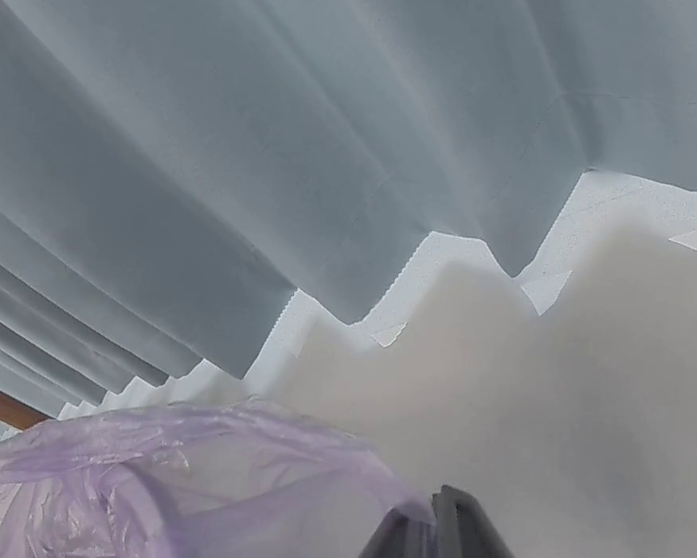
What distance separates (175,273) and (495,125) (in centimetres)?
37.7

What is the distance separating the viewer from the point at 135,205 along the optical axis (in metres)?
0.434

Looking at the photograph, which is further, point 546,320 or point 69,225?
point 69,225

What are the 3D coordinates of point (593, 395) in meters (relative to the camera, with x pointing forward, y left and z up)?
(0.265, -0.181, -0.088)

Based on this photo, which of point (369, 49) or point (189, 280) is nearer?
point (369, 49)

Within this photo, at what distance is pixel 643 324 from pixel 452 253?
0.682 feet

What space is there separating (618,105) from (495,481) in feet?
1.002

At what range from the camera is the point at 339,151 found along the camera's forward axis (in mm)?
371

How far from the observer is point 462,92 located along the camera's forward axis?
23.7 cm

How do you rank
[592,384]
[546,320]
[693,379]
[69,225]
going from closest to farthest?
[693,379] < [592,384] < [546,320] < [69,225]

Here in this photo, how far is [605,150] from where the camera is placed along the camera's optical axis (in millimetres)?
305

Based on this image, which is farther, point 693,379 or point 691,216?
point 691,216

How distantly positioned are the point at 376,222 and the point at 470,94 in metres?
0.185

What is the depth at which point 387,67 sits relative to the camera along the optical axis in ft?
0.791

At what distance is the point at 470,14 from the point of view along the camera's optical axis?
22.5 cm

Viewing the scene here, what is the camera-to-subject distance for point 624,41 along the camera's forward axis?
0.679 feet

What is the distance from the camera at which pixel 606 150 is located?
0.997ft

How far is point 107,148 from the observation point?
1.338 feet

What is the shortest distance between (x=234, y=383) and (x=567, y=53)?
57.1 cm

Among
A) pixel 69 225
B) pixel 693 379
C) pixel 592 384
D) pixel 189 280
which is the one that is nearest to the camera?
pixel 693 379

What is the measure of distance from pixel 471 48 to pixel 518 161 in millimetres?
92

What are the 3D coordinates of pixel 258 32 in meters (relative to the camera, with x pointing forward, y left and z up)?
(0.309, 0.079, 0.197)

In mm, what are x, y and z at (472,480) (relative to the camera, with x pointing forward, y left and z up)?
(291, -93, -159)
